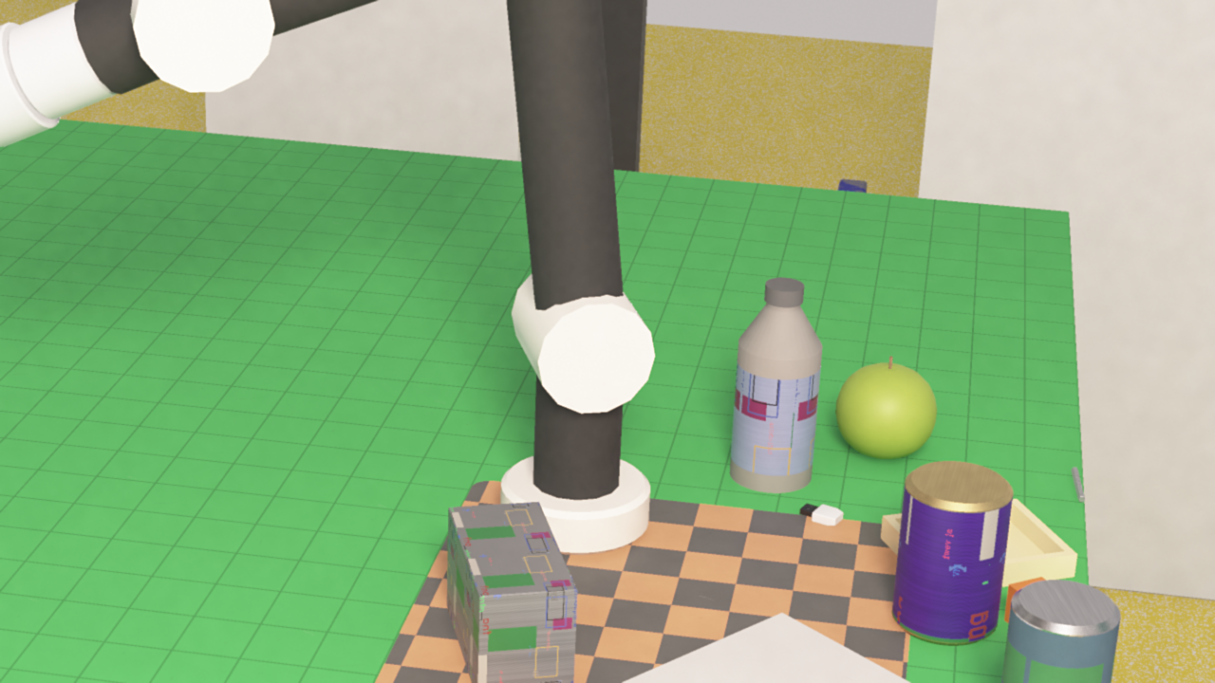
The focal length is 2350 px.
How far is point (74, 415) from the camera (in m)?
1.907
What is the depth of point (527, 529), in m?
1.585
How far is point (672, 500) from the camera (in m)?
1.810
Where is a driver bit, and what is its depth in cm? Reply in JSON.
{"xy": [1077, 485], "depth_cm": 185.3}
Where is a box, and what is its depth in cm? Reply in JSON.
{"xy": [510, 595], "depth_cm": 150.2}
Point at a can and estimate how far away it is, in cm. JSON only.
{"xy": [951, 552], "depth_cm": 158.9}
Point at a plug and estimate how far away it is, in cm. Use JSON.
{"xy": [822, 514], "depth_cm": 178.2}
